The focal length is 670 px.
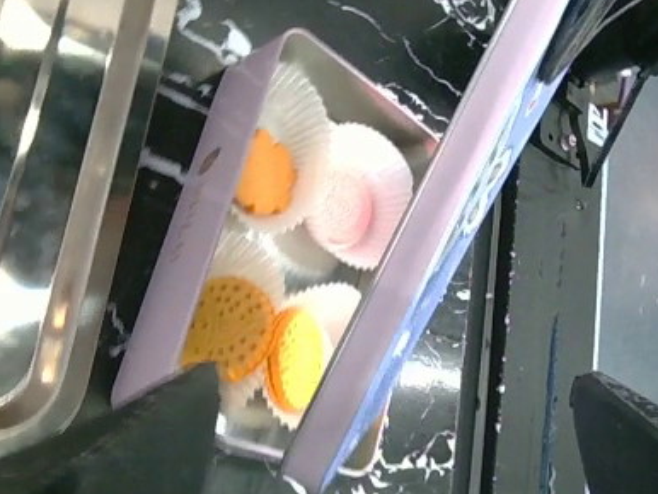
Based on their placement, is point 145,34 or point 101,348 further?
point 145,34

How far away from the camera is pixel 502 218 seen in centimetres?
49.7

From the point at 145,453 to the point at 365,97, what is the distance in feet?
0.906

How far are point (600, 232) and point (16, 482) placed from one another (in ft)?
1.838

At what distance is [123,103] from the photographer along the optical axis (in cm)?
31.0

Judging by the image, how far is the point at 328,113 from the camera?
1.218 ft

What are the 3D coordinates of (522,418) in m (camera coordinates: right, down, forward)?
(0.142, 0.126, 0.470)

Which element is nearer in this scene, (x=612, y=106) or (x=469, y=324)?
(x=469, y=324)

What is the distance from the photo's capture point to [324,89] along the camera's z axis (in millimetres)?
357

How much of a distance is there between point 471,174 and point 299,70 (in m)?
0.202

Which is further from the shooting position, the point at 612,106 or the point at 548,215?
the point at 612,106

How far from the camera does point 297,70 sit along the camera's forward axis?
13.67 inches

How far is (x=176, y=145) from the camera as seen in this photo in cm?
33.1

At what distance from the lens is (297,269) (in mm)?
356

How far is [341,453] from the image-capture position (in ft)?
0.560

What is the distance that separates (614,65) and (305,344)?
0.348 m

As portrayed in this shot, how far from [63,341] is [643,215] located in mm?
546

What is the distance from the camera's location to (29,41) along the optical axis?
29.6 centimetres

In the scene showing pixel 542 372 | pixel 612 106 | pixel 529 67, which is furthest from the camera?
pixel 612 106

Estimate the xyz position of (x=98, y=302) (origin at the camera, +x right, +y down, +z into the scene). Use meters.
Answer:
(-0.095, 0.024, 0.287)

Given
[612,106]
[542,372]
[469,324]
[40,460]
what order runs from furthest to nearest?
[612,106], [542,372], [469,324], [40,460]

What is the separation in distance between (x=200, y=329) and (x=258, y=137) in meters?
0.101

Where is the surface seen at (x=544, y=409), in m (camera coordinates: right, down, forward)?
(0.165, 0.125, 0.488)
